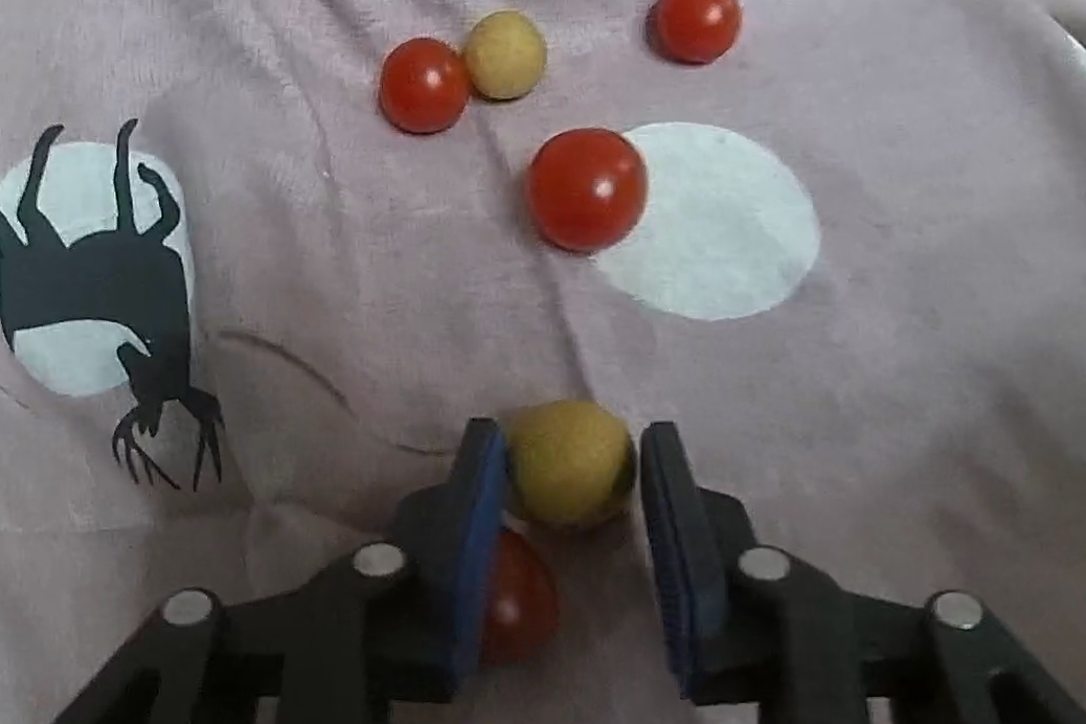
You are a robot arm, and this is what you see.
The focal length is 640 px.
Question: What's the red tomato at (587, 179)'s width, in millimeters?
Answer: 29 mm or so.

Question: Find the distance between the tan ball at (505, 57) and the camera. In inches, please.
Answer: The depth is 7.2 in.

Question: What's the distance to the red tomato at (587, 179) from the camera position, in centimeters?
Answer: Somewhere near 15.1 cm.

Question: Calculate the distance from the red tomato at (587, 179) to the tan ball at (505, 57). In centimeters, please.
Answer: About 5.9 cm, straight-line.

